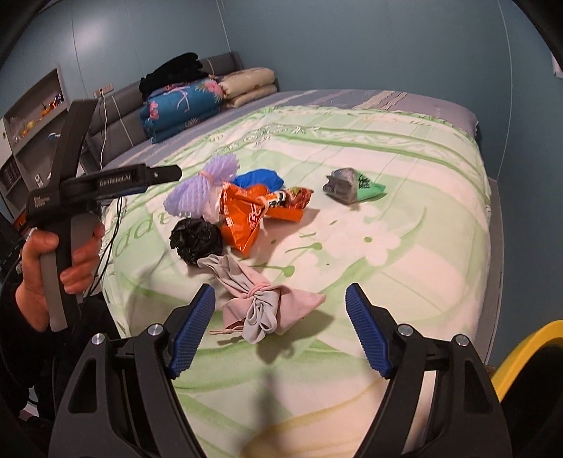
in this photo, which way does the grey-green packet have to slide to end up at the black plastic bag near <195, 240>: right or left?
Left.
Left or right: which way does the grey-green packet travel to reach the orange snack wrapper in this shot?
Left.
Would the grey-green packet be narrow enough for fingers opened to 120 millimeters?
Yes.
